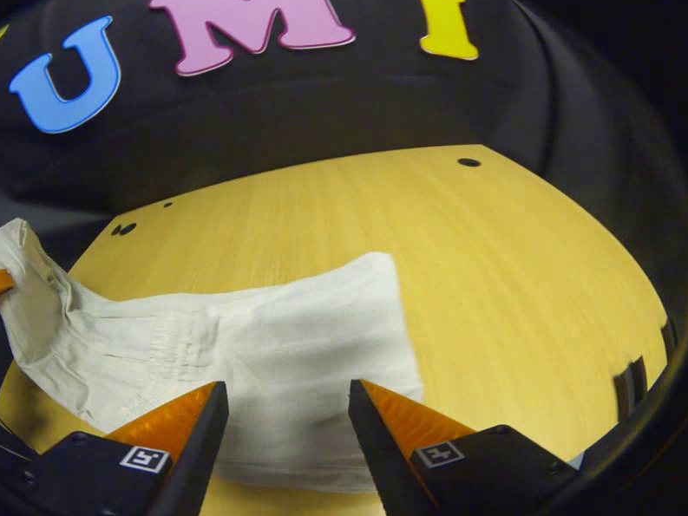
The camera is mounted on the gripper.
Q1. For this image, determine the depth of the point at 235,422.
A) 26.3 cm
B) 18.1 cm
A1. B

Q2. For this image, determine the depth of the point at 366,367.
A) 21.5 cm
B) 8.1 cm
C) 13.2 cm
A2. A

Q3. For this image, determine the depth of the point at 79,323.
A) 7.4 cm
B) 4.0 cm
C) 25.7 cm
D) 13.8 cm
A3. C

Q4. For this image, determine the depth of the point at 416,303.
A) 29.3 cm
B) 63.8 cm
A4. A

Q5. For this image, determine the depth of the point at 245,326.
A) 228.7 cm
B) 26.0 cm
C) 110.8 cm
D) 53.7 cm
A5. B

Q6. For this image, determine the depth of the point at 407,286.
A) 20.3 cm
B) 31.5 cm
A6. B

